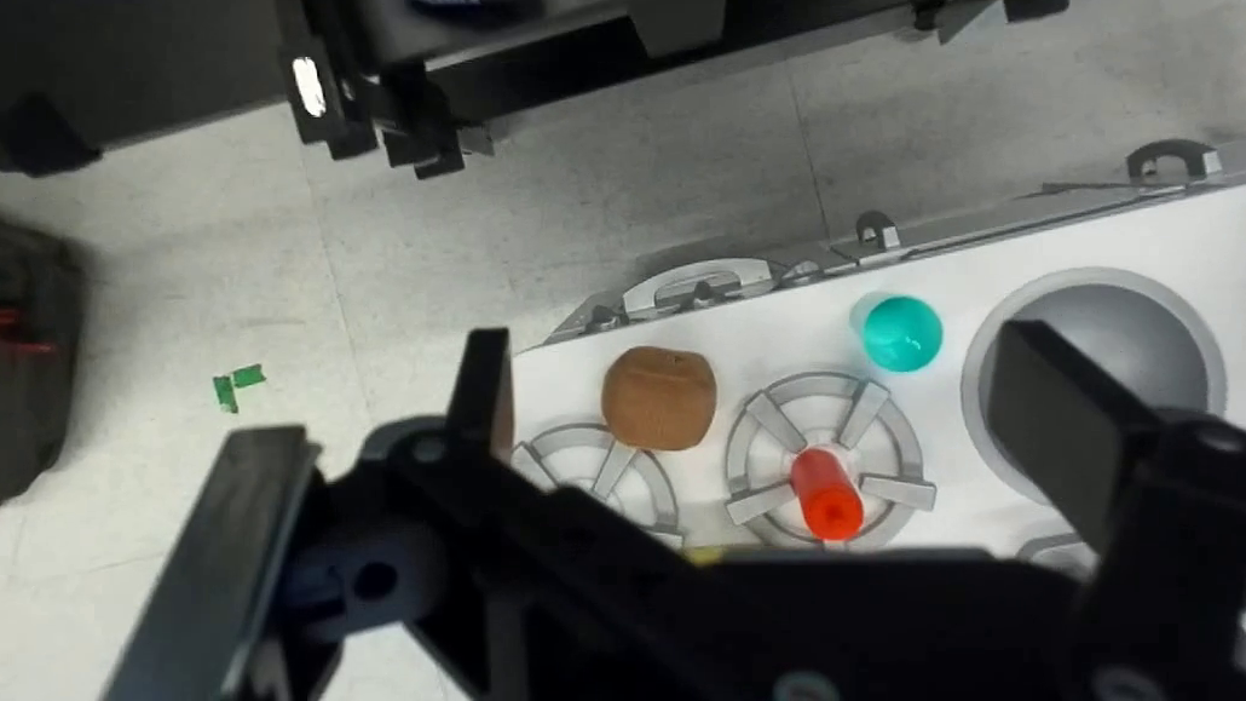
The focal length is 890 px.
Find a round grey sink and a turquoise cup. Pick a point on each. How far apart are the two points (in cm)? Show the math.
Round grey sink: pixel (1117, 326), depth ≈ 60.3 cm
Turquoise cup: pixel (901, 328), depth ≈ 54.7 cm
Difference across the image ≈ 16.5 cm
Depth difference = 60.3 - 54.7 = 5.6 cm
Total distance = sqrt(difference across the image^2 + depth difference^2) = sqrt(16.5^2 + 5.6^2) = 17.4 cm
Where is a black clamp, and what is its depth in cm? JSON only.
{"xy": [306, 12], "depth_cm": 30.9}
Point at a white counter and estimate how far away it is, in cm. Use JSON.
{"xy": [780, 345], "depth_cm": 62.2}
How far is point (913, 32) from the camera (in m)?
1.031
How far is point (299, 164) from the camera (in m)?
1.141
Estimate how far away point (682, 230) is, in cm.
108.4
